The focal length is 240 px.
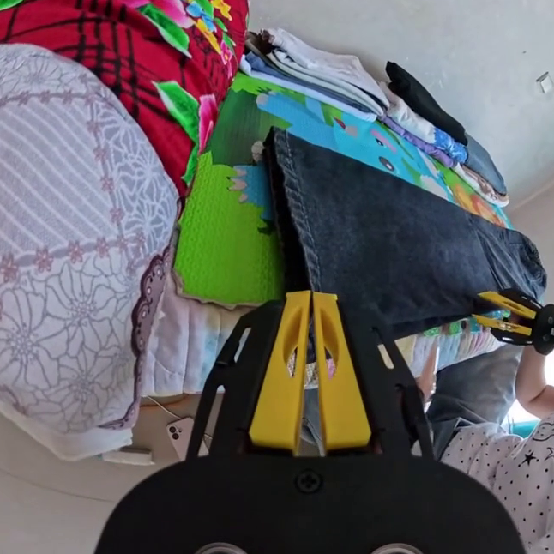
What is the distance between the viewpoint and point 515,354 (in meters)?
0.645

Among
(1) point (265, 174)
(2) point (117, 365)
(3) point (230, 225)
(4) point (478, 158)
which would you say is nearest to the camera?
(2) point (117, 365)

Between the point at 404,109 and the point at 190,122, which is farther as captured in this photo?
the point at 404,109

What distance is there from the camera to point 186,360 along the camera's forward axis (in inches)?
10.25

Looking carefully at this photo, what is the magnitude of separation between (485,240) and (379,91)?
64.4 centimetres

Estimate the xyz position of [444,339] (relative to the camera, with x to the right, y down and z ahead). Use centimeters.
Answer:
(35.8, 13.2, 42.6)

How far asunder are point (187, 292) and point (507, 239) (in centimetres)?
123.1

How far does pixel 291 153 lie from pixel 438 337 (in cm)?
44.6

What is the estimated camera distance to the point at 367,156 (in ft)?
1.868

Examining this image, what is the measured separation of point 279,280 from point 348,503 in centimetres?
27.4

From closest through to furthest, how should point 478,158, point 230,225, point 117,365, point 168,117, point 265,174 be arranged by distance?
point 117,365
point 168,117
point 230,225
point 265,174
point 478,158

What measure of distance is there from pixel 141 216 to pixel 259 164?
0.263 metres

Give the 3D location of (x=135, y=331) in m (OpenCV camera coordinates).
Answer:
(-0.099, 0.035, 0.150)

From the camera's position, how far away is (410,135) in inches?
31.19

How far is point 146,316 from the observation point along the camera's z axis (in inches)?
6.51

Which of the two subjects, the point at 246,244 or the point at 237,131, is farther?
the point at 237,131

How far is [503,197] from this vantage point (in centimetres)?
98.5

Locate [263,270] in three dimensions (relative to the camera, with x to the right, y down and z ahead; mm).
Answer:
(-17, -8, 302)

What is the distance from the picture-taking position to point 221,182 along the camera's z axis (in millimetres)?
324

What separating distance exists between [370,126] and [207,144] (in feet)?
2.071

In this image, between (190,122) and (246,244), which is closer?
(190,122)

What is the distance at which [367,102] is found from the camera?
61.7 cm

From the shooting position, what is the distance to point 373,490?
0.038 metres
